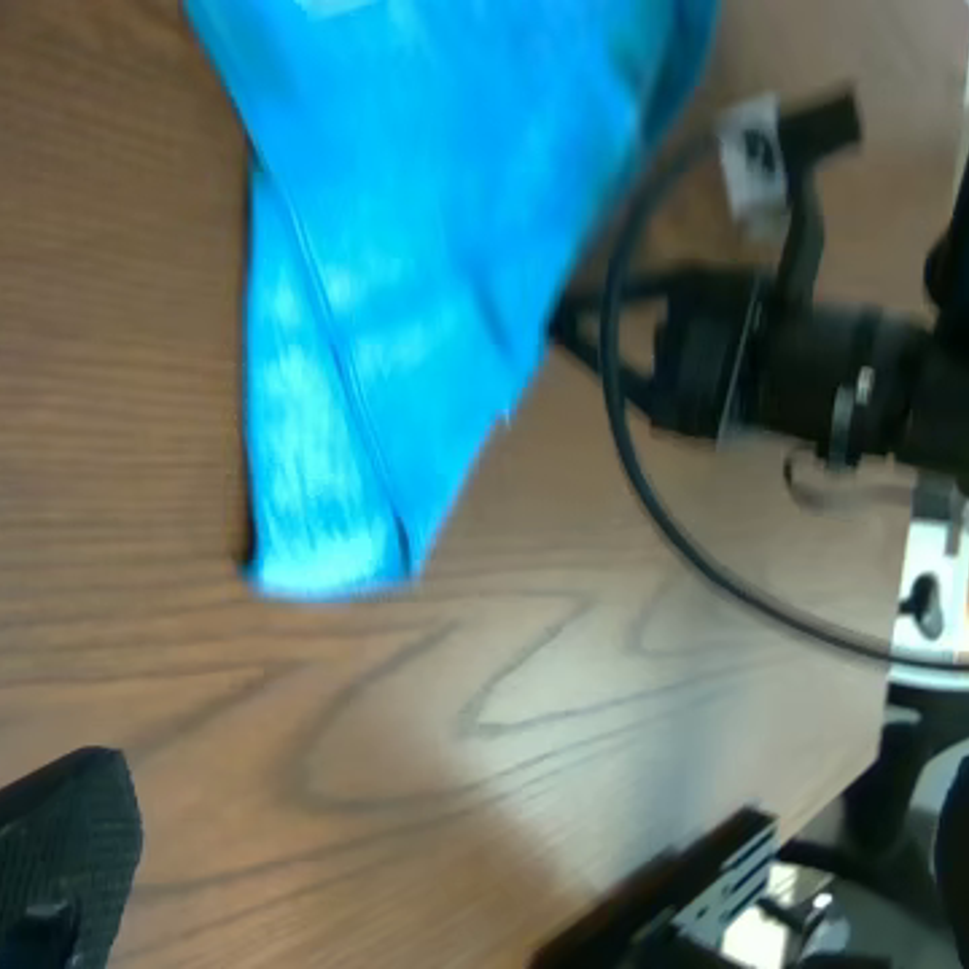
To tap the white tag at (752, 162) on the edge farthest from the gripper, which edge should the gripper aim for, left or right as seen by the camera? Return JSON.
Answer: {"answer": "right"}
Would you agree or disagree with calling it a mistake to say the white tag at (752, 162) is left of the gripper from the camera's view? Return JSON.
Answer: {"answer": "agree"}
